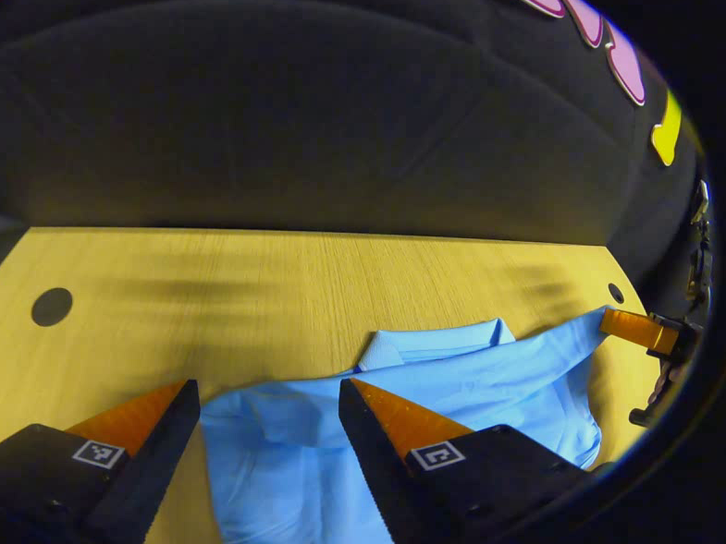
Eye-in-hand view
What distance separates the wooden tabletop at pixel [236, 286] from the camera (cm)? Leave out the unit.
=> 26.4
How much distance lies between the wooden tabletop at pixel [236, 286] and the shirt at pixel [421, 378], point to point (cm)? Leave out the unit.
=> 19.4
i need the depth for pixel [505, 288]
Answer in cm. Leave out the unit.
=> 36.3
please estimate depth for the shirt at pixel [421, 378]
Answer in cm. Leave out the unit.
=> 23.8
